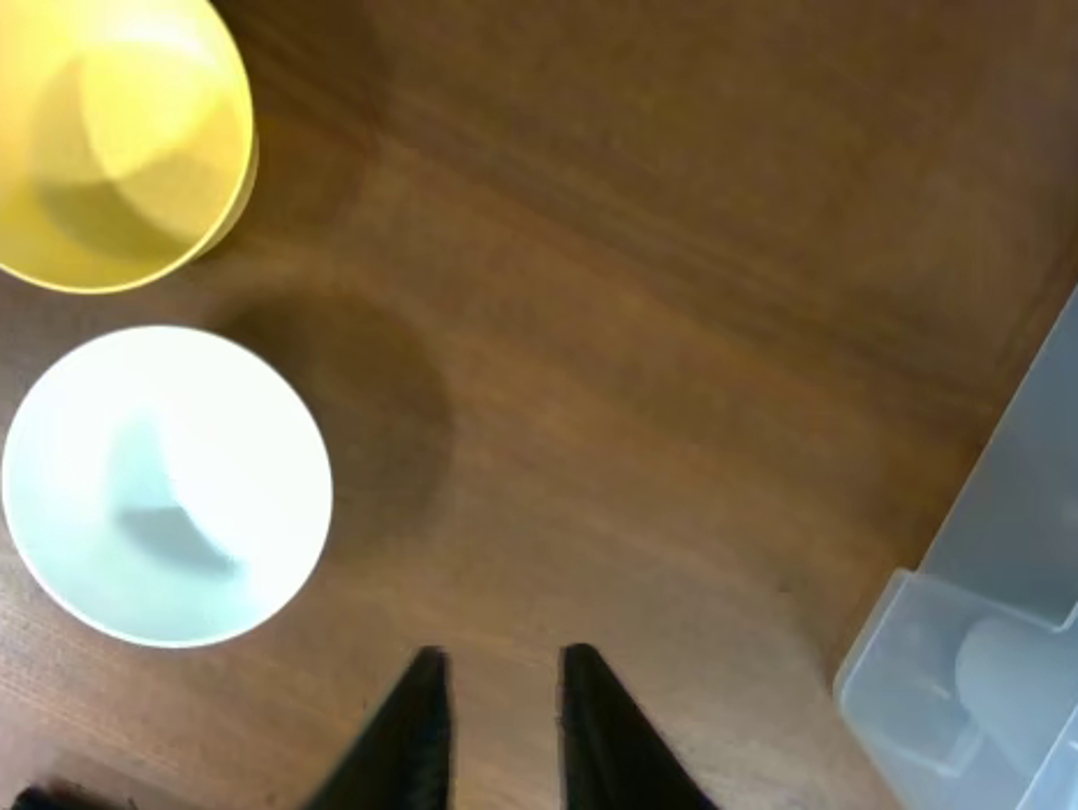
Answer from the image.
Operator: Can I get the width of the white cup near column 165, row 454? Give it in mm.
Robot: The true width of the white cup near column 165, row 454 is 121 mm.
Operator: What distance separates the white cup near column 165, row 454 from the camera? Give it in mm.
Robot: From where the picture was taken, the white cup near column 165, row 454 is about 316 mm away.
